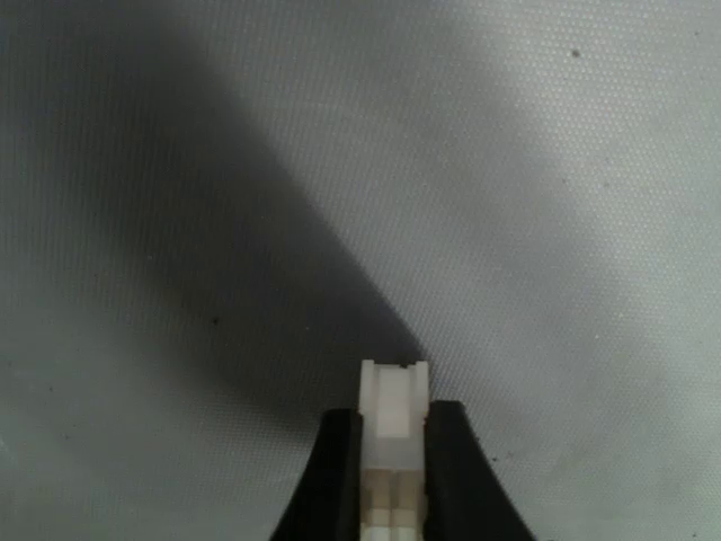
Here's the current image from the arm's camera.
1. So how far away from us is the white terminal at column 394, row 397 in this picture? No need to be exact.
approximately 4 inches
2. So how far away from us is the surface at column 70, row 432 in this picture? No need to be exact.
approximately 5 inches
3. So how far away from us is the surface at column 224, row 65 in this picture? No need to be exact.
approximately 4 inches
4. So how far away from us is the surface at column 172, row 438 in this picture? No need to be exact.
approximately 5 inches
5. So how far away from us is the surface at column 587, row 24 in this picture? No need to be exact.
approximately 4 inches
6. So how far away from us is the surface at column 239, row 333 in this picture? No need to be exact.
approximately 5 inches
